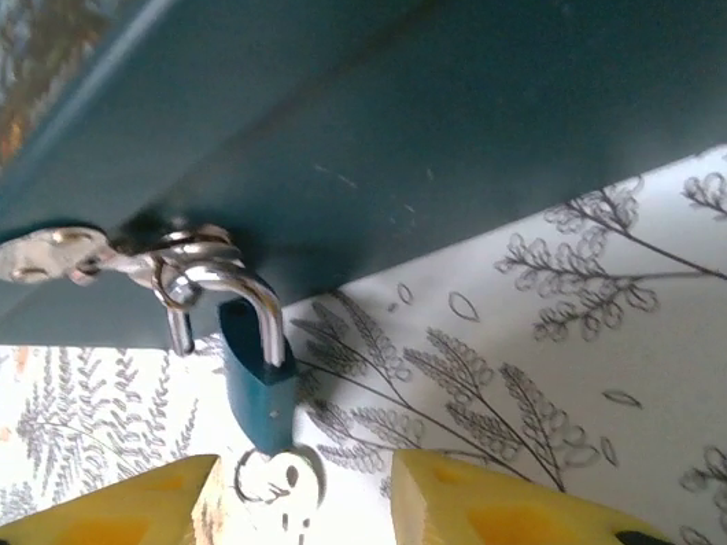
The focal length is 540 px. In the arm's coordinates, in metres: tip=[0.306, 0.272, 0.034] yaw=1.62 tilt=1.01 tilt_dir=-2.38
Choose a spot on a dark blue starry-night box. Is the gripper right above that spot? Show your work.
Dark blue starry-night box: pixel (436, 67)
Spot straight below the gripper: (380, 468)
Error right in the image: about 0.047 m
Error up in the image: about 0.044 m
Image right, in the arm's axes = (cos(yaw), sin(yaw)) = (cos(1.62), sin(1.62)) = (-0.049, 0.999)
Image up, in the arm's axes = (-sin(yaw), cos(yaw)) = (-0.999, -0.049)
Move = error right * image right + error up * image up = 0.047 * (-0.049, 0.999) + 0.044 * (-0.999, -0.049) = (-0.046, 0.045) m
Goal = tip + move = (0.306, 0.272) + (-0.046, 0.045) = (0.260, 0.317) m
Distance to move = sqrt((-0.046)^2 + 0.045^2) = 0.064 m
Lined up (within 0.02 m)? 0.064 >= 0.02, so no
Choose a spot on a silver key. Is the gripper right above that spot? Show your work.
Silver key: pixel (288, 477)
Spot straight below the gripper: (380, 468)
Error right in the image: about -0.027 m
Error up in the image: about -0.003 m
Image right, in the arm's axes = (cos(yaw), sin(yaw)) = (cos(1.62), sin(1.62)) = (-0.049, 0.999)
Image up, in the arm's axes = (-sin(yaw), cos(yaw)) = (-0.999, -0.049)
Move = error right * image right + error up * image up = -0.027 * (-0.049, 0.999) + (-0.003) * (-0.999, -0.049) = (0.004, -0.027) m
Goal = tip + move = (0.306, 0.272) + (0.004, -0.027) = (0.310, 0.245) m
Distance to move = sqrt(0.004^2 + (-0.027)^2) = 0.027 m
Lined up (within 0.02 m)? 0.027 >= 0.02, so no
